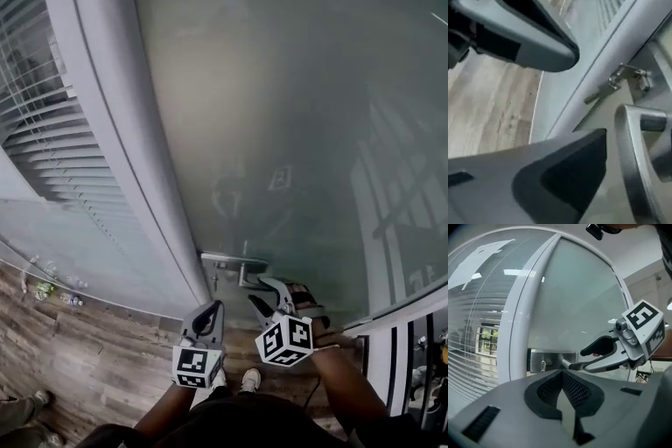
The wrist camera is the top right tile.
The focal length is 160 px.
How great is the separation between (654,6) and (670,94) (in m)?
0.12

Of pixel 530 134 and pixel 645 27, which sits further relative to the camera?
pixel 530 134

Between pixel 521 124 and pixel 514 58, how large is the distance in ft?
4.09

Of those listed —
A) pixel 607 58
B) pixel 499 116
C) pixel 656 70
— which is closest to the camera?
pixel 656 70

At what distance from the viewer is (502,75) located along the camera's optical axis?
1473 millimetres

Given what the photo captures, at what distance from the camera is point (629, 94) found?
0.23 metres

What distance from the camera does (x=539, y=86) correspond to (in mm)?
1513

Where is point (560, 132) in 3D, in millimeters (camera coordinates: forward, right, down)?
(488, -1, 56)

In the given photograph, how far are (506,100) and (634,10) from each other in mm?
1332

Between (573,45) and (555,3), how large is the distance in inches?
97.17

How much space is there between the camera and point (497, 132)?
1274mm

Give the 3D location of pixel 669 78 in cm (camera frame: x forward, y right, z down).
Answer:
(14.8, 12.0, -3.2)

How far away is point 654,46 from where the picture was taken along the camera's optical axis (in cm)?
17.8

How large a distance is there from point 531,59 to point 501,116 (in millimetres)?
1270

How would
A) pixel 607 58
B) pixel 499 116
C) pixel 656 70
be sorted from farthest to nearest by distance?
1. pixel 499 116
2. pixel 607 58
3. pixel 656 70

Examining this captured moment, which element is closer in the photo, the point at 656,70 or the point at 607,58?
the point at 656,70

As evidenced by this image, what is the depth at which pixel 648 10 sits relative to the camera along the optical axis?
157 mm

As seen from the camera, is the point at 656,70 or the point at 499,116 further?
the point at 499,116

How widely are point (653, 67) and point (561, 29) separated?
128 millimetres

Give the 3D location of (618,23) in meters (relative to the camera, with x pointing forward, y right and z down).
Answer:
(0.210, 0.083, -0.134)

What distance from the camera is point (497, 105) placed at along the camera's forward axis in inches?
53.23

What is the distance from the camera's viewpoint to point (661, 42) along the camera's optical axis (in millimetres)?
172

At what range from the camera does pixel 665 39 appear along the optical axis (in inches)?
6.53
